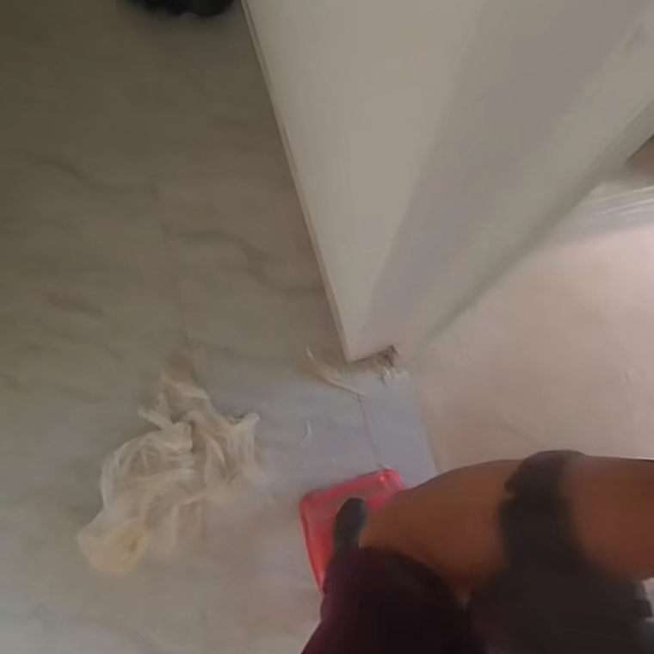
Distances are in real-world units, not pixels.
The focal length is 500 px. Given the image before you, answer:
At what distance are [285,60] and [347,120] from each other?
0.977 feet

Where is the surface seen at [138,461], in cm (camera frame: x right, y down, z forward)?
(-63.0, 45.1, 167.3)

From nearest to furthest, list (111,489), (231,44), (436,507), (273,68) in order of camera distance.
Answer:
1. (436,507)
2. (111,489)
3. (273,68)
4. (231,44)

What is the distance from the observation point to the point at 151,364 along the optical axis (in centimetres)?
203.0

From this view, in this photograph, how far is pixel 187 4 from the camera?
2.01 metres

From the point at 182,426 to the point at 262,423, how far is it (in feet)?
0.90

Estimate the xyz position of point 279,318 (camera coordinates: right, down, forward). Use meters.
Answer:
(-0.183, -0.031, 1.907)

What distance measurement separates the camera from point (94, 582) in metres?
1.63

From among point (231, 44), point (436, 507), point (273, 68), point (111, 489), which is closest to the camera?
point (436, 507)

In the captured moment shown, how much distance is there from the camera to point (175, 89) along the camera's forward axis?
2.00 m

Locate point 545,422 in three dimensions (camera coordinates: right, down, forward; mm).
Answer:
(859, 374, 1964)

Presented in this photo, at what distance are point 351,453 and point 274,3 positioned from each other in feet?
5.26

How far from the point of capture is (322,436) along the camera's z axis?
179.0cm

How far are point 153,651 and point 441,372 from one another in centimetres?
137.6

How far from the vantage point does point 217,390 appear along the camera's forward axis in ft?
5.97

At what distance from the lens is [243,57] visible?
2034 millimetres

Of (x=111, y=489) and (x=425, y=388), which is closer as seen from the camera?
(x=111, y=489)

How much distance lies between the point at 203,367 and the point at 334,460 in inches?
23.05

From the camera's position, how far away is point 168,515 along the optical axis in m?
1.65

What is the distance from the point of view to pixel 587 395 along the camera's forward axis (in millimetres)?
1973

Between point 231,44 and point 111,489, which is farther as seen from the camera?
point 231,44

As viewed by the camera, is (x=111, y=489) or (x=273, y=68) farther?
(x=273, y=68)

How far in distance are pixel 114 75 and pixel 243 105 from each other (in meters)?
0.50
